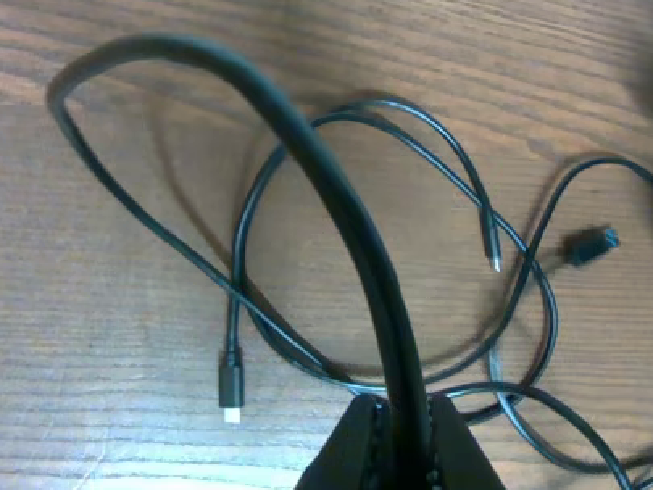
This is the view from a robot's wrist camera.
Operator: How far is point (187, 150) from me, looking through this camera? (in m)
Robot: 0.274 meters, roughly.
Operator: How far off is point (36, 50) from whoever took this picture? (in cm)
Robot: That's 27.0 centimeters.
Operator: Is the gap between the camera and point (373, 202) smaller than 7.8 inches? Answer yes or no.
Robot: no
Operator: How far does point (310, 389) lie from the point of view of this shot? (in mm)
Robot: About 268 millimeters.
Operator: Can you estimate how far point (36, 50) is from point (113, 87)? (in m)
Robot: 0.037 meters or so.
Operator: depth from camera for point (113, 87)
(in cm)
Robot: It's roughly 27.3 centimeters from the lens.
